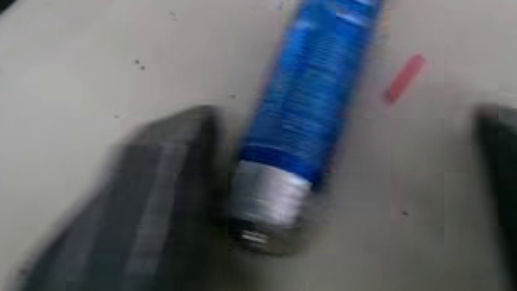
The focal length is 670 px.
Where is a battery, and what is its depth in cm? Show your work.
Pixel: (308, 93)
Edge pixels: (262, 90), (345, 119)
Apparent span = √((345 − 262)² + (119 − 90)²) = 88 px
Physical span ≈ 1.3 cm
Distance = focal length × physical span / apparent span = 670 × 1.3 / 88 = 9.9 cm
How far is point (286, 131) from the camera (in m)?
0.095
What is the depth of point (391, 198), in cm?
9.7
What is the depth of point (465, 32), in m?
0.113
